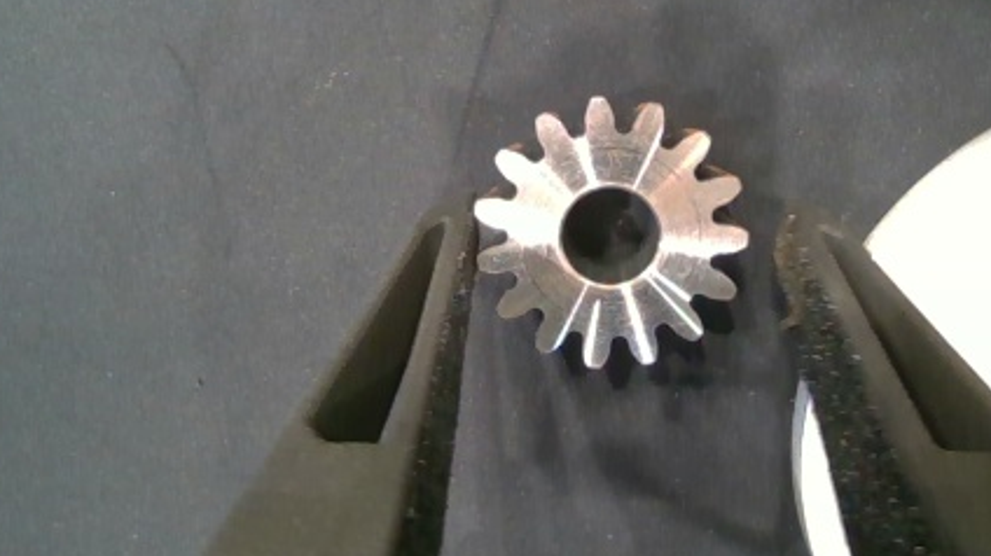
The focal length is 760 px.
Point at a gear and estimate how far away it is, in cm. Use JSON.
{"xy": [634, 176], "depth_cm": 11.2}
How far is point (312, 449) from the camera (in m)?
0.075
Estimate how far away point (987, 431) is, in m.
0.080
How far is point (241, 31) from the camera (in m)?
0.137
